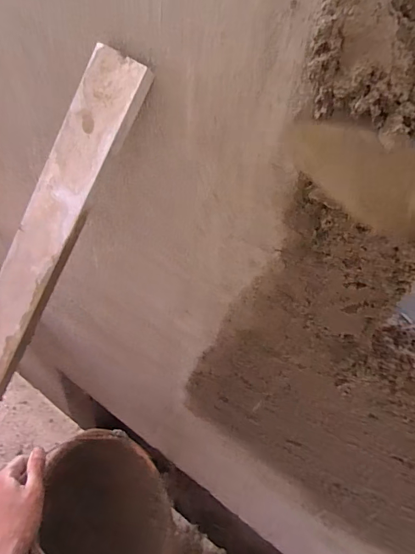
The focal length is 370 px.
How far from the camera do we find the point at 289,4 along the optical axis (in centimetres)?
32.2

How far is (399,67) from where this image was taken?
317 mm

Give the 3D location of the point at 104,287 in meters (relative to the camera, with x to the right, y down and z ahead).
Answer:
(-0.247, 0.021, 0.852)

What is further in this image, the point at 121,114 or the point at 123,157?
the point at 123,157

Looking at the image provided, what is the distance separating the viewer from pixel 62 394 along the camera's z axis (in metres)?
1.627

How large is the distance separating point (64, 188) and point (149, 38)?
203 mm

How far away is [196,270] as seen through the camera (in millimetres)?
621

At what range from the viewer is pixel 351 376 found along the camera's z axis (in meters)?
0.589

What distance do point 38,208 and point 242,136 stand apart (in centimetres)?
27.6

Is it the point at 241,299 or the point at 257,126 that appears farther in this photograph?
the point at 241,299

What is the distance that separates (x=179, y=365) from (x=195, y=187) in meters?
0.471

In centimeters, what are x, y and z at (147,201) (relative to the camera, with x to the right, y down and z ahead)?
(-9.9, -12.2, 57.9)

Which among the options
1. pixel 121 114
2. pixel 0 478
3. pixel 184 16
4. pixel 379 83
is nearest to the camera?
pixel 379 83

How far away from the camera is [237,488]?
1.272 metres

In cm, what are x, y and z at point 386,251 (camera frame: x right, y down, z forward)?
(18.8, -3.0, 43.5)

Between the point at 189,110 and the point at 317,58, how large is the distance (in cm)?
15.8

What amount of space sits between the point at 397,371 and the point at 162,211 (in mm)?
396

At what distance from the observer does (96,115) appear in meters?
0.426

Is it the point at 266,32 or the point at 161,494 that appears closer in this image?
the point at 266,32

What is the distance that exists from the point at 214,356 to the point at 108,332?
0.375 m

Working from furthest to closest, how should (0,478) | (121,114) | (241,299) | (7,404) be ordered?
1. (7,404)
2. (241,299)
3. (0,478)
4. (121,114)

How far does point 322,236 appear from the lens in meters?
0.460

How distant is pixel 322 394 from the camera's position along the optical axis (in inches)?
25.40
